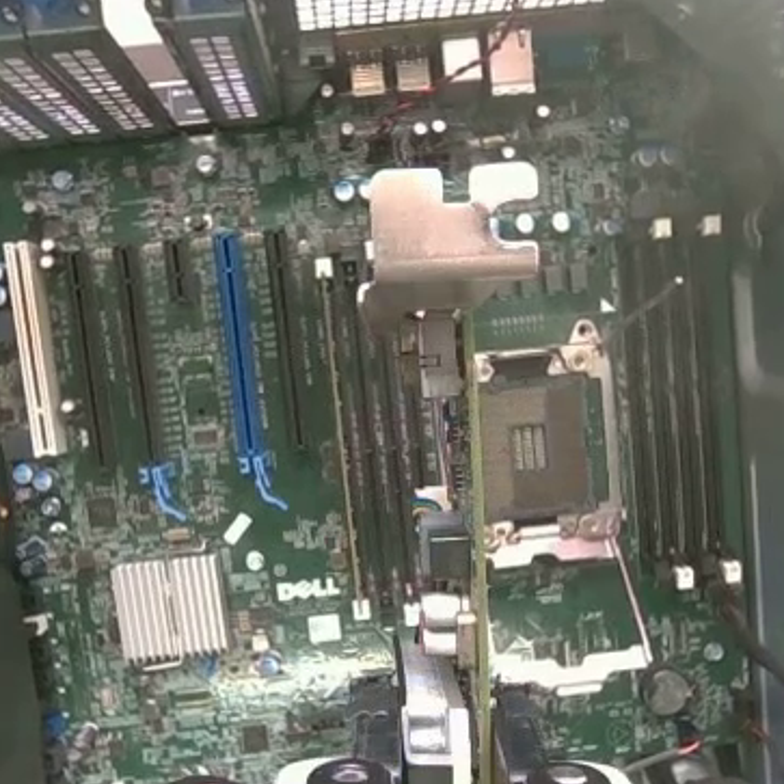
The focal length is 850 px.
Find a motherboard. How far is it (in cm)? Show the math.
Position in the image: (242, 478)
Edge pixels: (15, 499), (727, 377)
Span in the image = √((727 − 15)² + (499 − 377)²) = 722 px
Physical span ≈ 30.3 cm
Depth = focal length × physical span ÷ span in the image = 850 × 30.3 ÷ 722 = 35.7 cm
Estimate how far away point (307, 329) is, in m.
0.35
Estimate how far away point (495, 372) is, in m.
0.35
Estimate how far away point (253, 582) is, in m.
0.36
